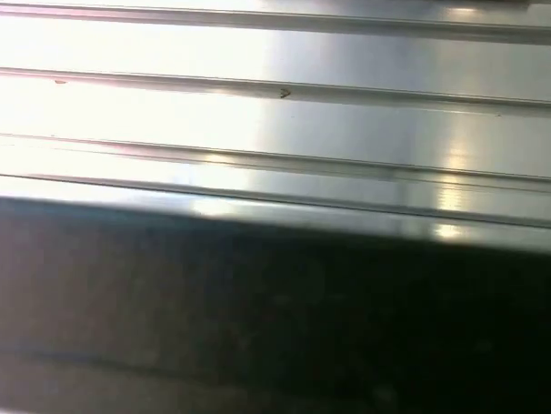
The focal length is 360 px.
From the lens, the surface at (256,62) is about 0.201 m away.
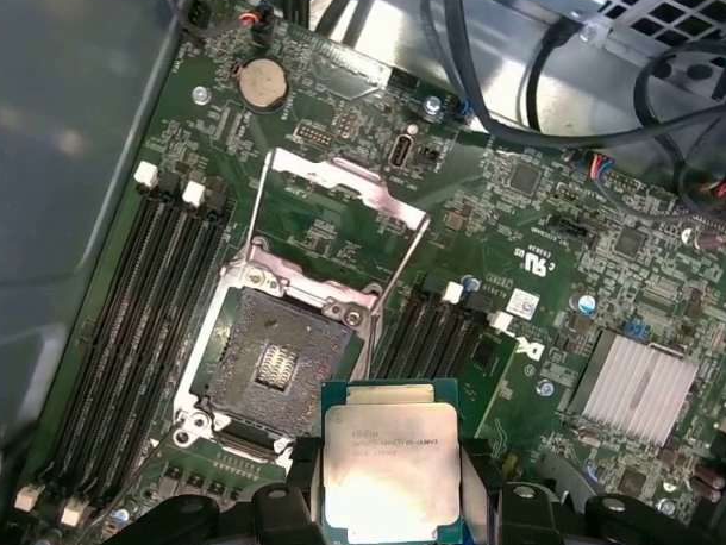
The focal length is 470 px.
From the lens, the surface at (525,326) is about 0.220 m away.
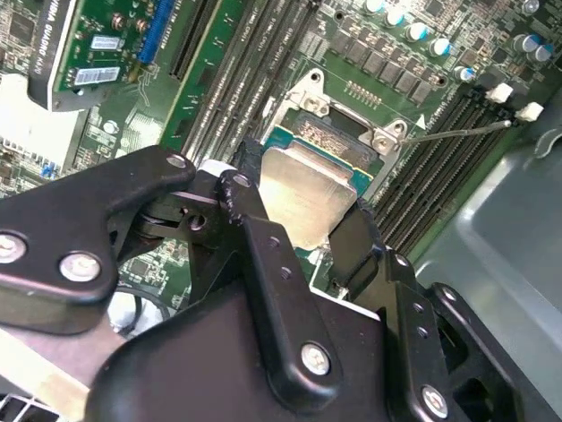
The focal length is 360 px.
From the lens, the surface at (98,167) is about 0.083 m away.
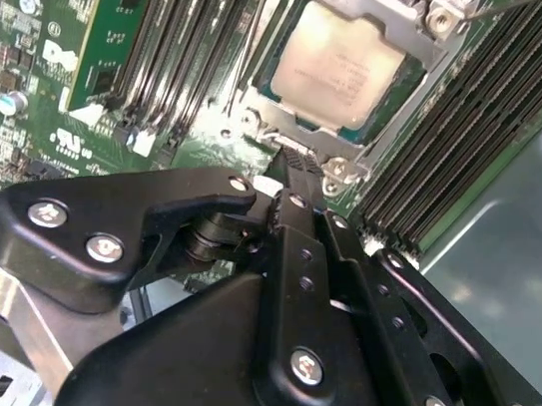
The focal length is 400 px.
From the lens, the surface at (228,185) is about 0.112 m away.
